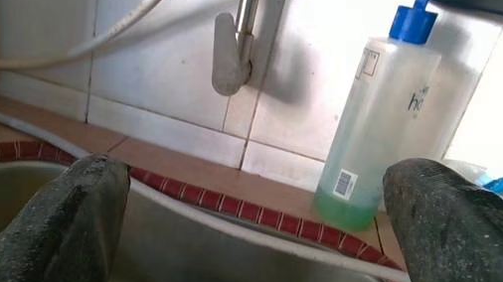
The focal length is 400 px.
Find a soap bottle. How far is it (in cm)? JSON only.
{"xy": [396, 68], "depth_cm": 32.8}
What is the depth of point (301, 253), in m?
0.35
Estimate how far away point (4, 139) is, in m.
0.40
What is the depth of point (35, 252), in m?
0.06
